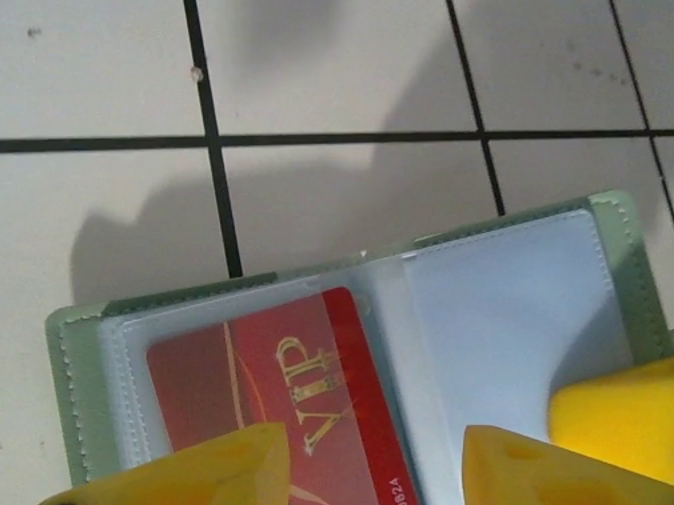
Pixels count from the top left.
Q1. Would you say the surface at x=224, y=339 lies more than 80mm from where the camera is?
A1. Yes

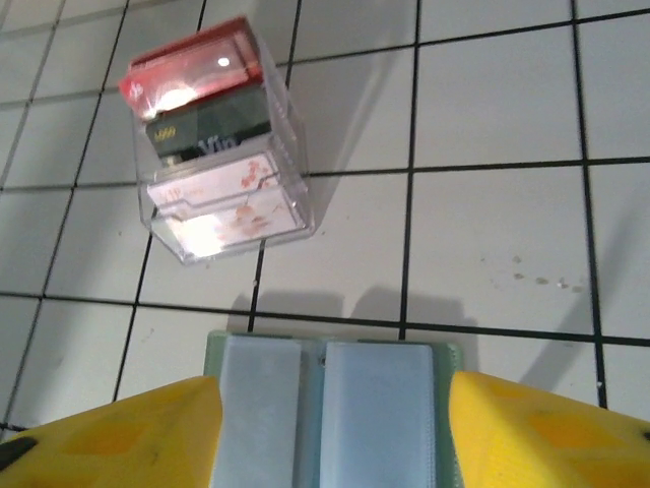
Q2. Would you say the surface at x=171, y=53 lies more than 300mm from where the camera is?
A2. No

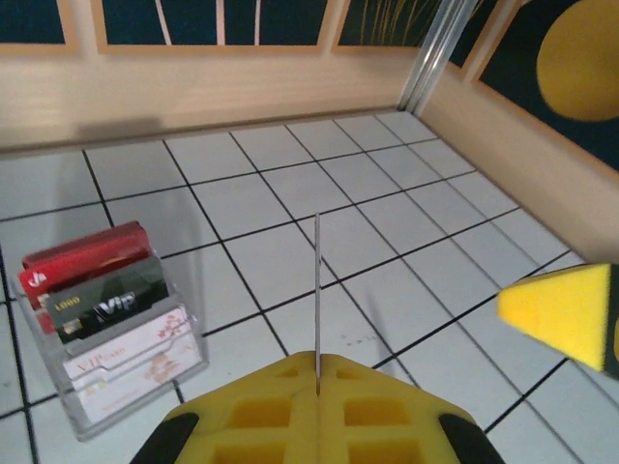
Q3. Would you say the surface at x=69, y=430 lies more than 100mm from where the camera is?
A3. Yes

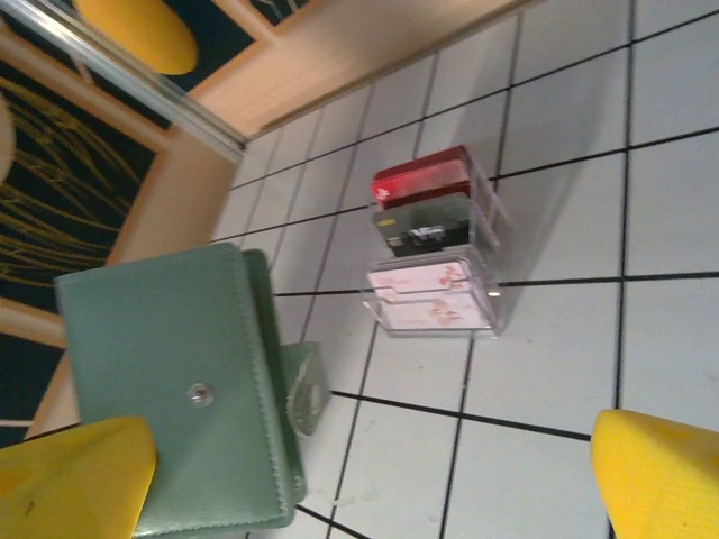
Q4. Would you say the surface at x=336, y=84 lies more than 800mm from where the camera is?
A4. No

